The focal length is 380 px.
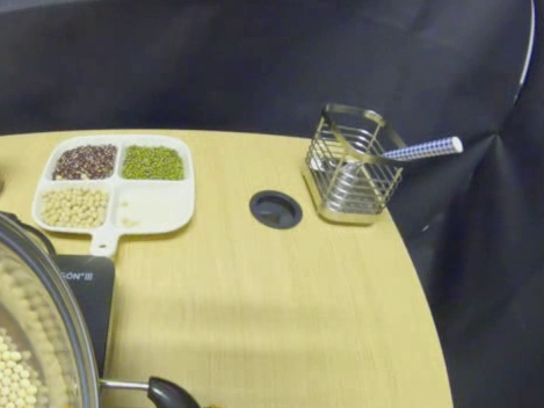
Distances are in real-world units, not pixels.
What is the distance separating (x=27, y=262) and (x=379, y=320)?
0.280m

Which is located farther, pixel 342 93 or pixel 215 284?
pixel 342 93

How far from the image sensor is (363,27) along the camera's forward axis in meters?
0.500

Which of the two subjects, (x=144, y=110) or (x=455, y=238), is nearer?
(x=144, y=110)

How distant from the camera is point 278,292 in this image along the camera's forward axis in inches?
11.96

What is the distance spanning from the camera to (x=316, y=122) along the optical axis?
615 millimetres

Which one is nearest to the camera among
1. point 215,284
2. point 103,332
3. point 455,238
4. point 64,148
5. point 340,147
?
point 103,332

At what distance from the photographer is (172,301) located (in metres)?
0.273

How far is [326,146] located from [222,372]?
0.251m

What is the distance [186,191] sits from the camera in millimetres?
359

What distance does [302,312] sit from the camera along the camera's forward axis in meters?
0.295

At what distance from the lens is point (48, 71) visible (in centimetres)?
43.6

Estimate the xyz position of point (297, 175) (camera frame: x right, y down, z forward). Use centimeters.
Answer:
(3.0, -3.7, 43.0)

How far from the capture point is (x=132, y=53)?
1.514 feet

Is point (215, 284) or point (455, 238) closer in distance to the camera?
point (215, 284)

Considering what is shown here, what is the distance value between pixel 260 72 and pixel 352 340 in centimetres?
42.5

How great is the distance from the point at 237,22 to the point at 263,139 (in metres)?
0.195

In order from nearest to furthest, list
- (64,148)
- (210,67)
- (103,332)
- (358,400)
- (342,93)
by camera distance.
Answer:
(103,332), (358,400), (64,148), (210,67), (342,93)

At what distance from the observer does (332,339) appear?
0.928 ft

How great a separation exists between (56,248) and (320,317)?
238mm

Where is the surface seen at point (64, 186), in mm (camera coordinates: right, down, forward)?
(-205, -27, 337)

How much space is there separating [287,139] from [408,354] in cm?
31.9

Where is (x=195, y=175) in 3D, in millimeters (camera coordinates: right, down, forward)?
(-80, -35, 395)
